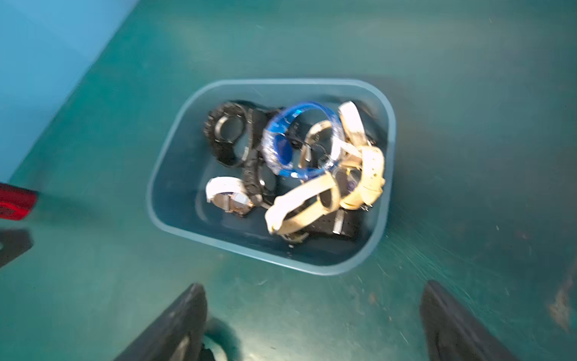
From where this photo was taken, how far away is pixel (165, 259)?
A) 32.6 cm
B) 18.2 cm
A
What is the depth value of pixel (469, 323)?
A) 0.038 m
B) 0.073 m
B
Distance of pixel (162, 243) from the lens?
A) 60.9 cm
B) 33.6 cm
B
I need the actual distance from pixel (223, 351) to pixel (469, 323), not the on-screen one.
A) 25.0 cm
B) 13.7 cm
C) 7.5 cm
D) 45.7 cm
A
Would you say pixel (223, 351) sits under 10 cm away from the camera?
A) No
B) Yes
A
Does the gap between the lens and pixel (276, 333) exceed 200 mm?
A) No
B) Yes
B
